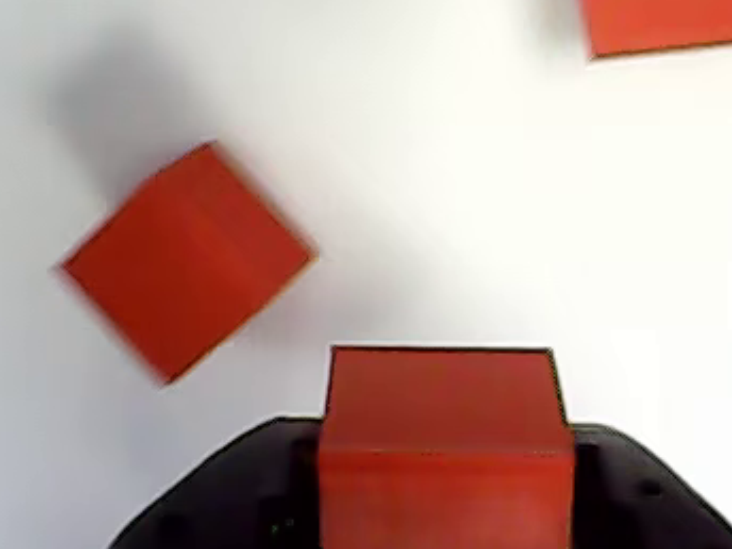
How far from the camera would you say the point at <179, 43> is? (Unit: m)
That's 0.161 m.
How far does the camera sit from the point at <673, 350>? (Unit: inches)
The point at <673, 350> sits about 6.1 in away.
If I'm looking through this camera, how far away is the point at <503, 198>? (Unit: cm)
Maybe 15.6 cm.
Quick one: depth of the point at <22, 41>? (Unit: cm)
The camera is 16.7 cm from the point at <22, 41>.
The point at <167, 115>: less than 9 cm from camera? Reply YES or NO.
NO
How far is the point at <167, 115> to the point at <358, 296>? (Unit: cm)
About 3.8 cm.
